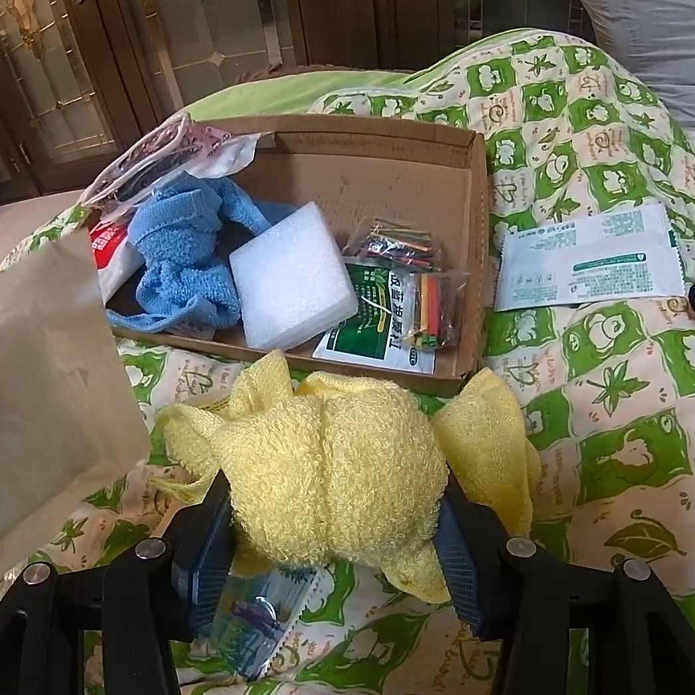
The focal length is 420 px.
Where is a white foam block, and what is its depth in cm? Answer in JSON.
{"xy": [293, 283], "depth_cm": 23.7}
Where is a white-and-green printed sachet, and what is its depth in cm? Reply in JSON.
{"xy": [588, 259], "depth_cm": 21.7}
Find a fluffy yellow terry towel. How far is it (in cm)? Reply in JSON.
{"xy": [336, 468], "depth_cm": 9.8}
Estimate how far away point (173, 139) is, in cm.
23.7
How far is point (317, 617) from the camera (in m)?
0.163
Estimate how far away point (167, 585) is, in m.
0.070
